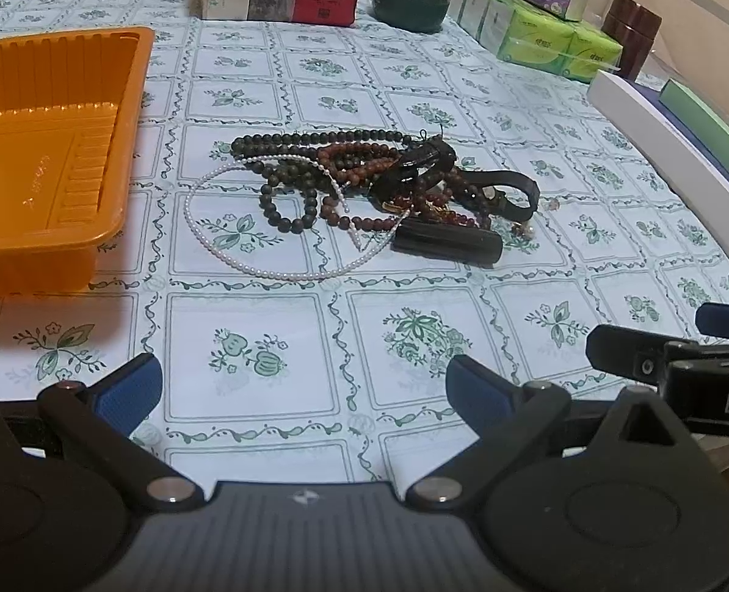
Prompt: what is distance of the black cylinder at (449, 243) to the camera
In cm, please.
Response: Somewhere near 30.0 cm.

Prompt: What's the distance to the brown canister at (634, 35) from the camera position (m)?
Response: Looks like 0.673 m.

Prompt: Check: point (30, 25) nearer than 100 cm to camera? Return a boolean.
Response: True

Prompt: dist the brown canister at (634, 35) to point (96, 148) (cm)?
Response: Approximately 93.1 cm.

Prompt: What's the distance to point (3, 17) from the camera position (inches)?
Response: The depth is 15.8 in.

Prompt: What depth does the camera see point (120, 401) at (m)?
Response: I'd say 0.106 m.

